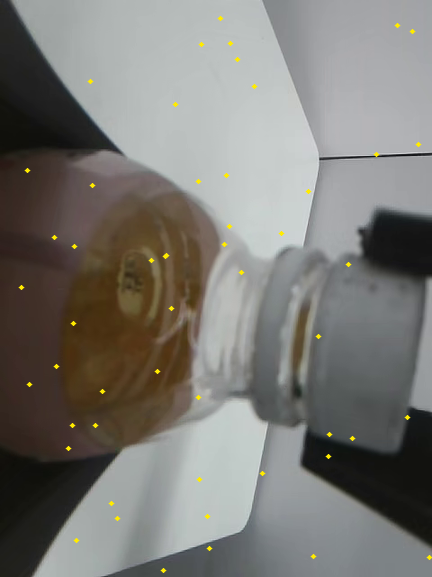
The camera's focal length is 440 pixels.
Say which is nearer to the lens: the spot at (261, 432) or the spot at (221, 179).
The spot at (221, 179).
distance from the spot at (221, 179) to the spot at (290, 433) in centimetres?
37.5 cm.
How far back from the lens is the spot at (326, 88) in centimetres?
63.8 cm.
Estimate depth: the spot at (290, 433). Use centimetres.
62.3 cm.
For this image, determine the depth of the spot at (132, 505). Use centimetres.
35.1 cm.
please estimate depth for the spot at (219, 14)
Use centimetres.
40.5 cm.
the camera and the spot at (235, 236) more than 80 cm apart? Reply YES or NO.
NO.
